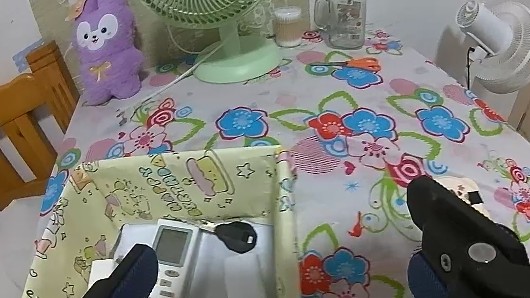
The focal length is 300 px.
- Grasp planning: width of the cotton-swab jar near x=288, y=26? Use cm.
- I'd say 6.2 centimeters.
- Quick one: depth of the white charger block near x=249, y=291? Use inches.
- That's 7.6 inches.
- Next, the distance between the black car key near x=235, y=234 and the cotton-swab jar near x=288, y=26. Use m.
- Best guess: 0.453 meters.
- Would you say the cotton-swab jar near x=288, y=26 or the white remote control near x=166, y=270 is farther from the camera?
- The cotton-swab jar sits farther back.
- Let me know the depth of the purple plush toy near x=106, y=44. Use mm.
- It's 444 millimeters away.
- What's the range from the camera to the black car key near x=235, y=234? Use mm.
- Roughly 265 millimeters.
